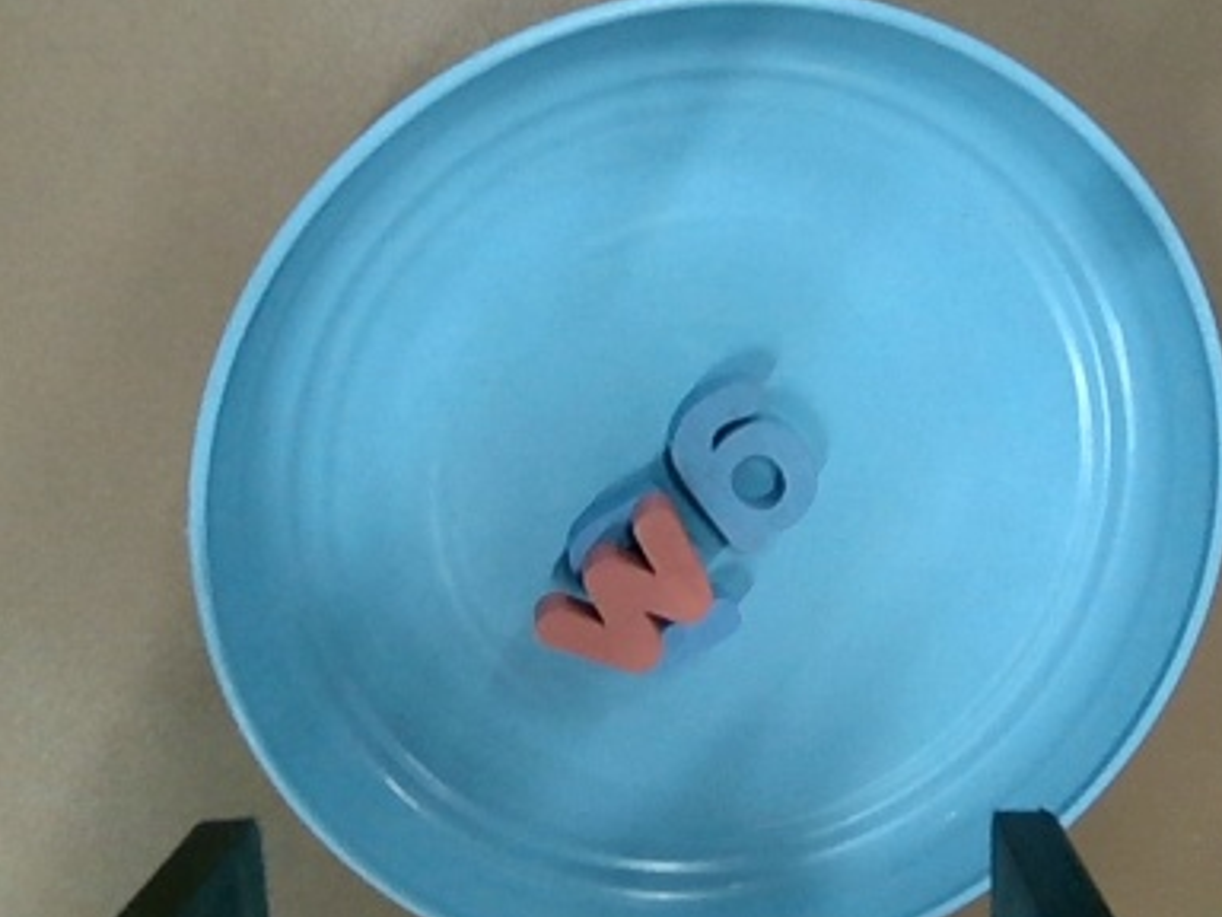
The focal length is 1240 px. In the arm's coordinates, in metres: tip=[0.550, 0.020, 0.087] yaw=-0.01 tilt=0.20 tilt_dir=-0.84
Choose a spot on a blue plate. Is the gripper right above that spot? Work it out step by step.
Blue plate: pixel (666, 186)
Where the gripper would land: (599, 595)
Offset right in the picture: about 0.016 m
Offset up in the picture: about 0.076 m
Picture right, in the arm's axes = (cos(yaw), sin(yaw)) = (cos(-0.01), sin(-0.01)) = (1.000, -0.010)
Picture up, in the arm's axes = (-sin(yaw), cos(yaw)) = (0.010, 1.000)
Move = offset right * picture right + offset up * picture up = 0.016 * (1.000, -0.010) + 0.076 * (0.010, 1.000) = (0.017, 0.076) m
New position = tip + move = (0.550, 0.020) + (0.017, 0.076) = (0.567, 0.096) m
Distance to move = sqrt(0.017^2 + 0.076^2) = 0.078 m
Lined up (within 0.02 m)? 0.078 >= 0.02, so no
